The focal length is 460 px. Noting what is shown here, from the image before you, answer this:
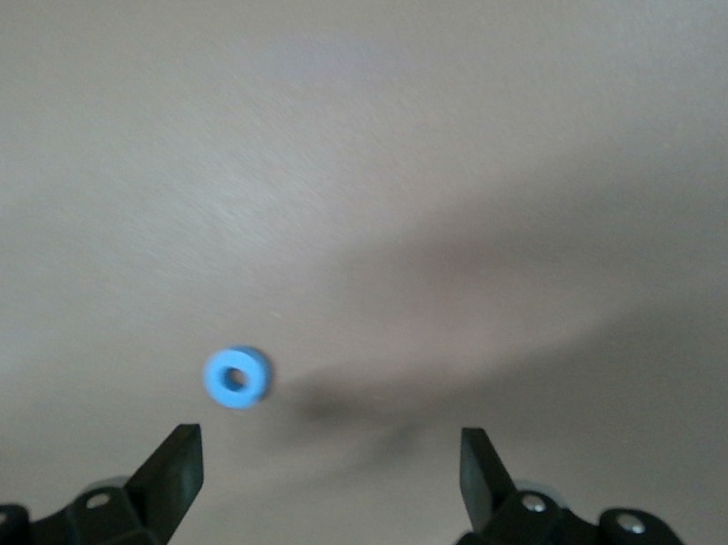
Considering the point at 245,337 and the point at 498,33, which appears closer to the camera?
the point at 498,33

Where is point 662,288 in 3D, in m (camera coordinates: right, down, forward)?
(0.112, 0.006, 0.169)

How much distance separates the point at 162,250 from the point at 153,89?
6.6 cm

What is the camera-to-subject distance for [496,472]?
0.119 metres

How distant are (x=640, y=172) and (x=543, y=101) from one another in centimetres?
4.4

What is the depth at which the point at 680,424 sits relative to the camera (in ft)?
0.573

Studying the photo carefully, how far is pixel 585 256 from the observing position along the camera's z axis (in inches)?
6.75

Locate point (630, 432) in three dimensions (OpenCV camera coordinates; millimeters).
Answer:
(105, 63, 177)

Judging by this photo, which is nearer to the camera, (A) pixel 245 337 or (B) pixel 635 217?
(B) pixel 635 217

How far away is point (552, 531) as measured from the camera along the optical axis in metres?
0.096

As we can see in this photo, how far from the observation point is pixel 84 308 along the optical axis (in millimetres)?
200

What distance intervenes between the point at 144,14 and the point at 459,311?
0.173m

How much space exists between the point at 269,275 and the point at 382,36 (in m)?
0.103

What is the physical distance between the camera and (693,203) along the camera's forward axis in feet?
0.540

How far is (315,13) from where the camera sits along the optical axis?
173 mm

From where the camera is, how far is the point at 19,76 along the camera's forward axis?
0.190 m

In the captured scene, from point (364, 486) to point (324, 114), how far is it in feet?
0.511

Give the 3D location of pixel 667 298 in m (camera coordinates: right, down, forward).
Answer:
(0.114, 0.010, 0.170)

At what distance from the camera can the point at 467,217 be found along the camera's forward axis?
0.575 ft

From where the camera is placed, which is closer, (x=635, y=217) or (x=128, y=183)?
(x=635, y=217)

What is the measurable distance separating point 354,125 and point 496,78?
5.6 centimetres
